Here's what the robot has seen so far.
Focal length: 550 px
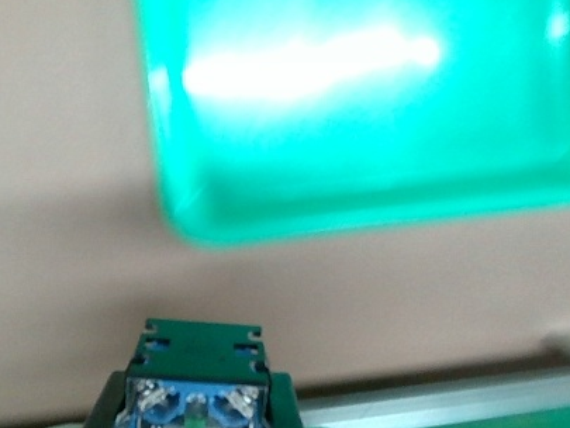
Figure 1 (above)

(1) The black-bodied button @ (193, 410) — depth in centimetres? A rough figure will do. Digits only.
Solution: 12
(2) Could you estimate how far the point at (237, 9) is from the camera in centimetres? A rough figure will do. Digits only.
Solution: 30
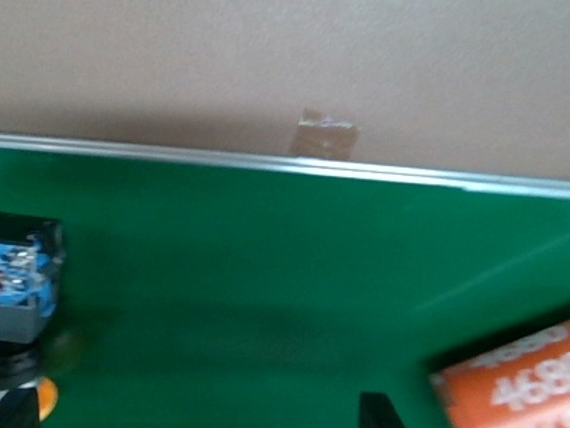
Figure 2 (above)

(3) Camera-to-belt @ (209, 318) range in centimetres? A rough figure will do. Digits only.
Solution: 22
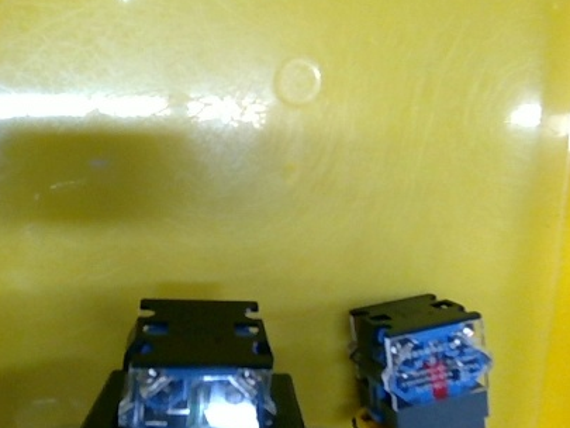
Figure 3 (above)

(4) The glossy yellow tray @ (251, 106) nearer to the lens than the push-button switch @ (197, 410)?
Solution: No.
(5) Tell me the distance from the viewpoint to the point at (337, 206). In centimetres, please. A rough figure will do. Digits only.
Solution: 19
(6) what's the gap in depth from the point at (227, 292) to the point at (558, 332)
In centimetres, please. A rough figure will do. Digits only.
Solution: 4
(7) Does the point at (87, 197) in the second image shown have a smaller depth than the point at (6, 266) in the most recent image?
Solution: No.
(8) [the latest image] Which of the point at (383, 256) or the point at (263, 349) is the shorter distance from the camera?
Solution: point at (263, 349)
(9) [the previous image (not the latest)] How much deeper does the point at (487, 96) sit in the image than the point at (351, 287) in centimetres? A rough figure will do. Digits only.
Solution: 5
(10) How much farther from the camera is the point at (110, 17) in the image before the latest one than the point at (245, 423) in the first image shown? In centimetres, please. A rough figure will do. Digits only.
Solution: 13
